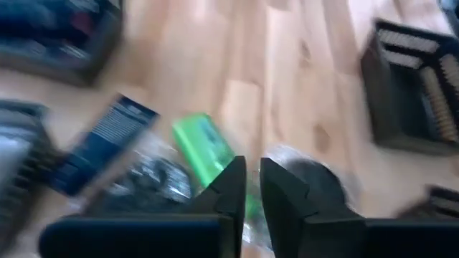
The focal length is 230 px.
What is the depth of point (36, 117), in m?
0.161
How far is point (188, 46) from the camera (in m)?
0.278
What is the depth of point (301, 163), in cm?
22.7
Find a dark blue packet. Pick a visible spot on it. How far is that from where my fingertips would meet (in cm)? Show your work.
Where the fingertips would meet: pixel (252, 171), depth ≈ 11.0 cm
Dark blue packet: pixel (128, 119), depth ≈ 21.7 cm
Forward = object depth − fingertip depth = 21.7 − 11.0 = 10.7 cm
Right of the fingertips ≈ -10.7 cm
Down from the fingertips ≈ -3.0 cm
Straight-line distance = √(forward² + right² + down²) = √(10.7² + (-10.7)² + (-3.0)²) = 15.4 cm
